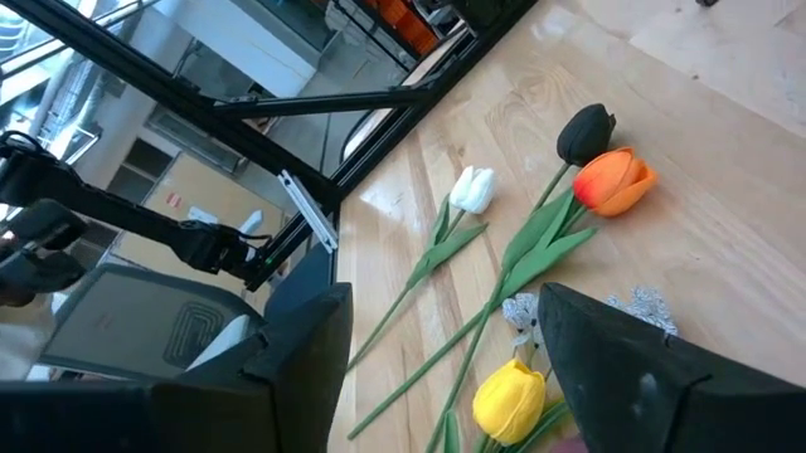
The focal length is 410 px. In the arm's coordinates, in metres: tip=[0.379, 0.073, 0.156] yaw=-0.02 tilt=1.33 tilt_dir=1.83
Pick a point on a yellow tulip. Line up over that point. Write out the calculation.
Yellow tulip: pixel (510, 400)
Spot straight below the gripper: (701, 451)
Offset right in the image ~ -0.064 m
Offset up in the image ~ 0.031 m
Image right, in the arm's axes = (cos(yaw), sin(yaw)) = (cos(-0.02), sin(-0.02)) = (1.000, -0.020)
Image up, in the arm's axes = (-sin(yaw), cos(yaw)) = (0.020, 1.000)
Move = offset right * image right + offset up * image up = -0.064 * (1.000, -0.020) + 0.031 * (0.020, 1.000) = (-0.063, 0.032) m
Goal = tip + move = (0.379, 0.073) + (-0.063, 0.032) = (0.316, 0.105) m
Length of the move = sqrt((-0.063)**2 + 0.032**2) = 0.071 m
Lined up before moving (within 0.02 m)? 0.071 >= 0.02, so no
